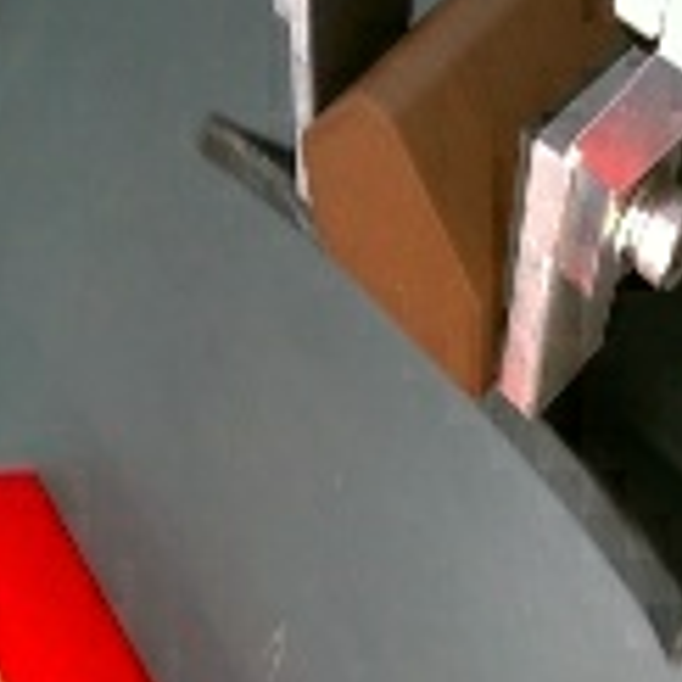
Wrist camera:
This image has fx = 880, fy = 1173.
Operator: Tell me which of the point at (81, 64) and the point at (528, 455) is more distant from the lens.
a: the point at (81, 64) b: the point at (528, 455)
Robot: a
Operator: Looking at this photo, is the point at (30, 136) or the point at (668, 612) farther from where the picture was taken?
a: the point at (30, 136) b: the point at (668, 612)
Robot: a
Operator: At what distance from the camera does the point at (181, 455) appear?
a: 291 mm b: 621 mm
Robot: a
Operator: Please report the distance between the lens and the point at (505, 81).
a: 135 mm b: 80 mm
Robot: a
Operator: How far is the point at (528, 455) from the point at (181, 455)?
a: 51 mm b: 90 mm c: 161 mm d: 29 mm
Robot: c
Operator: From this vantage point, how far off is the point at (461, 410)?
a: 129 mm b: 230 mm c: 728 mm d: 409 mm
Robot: b
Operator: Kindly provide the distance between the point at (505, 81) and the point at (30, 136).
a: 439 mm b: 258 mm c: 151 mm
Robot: b
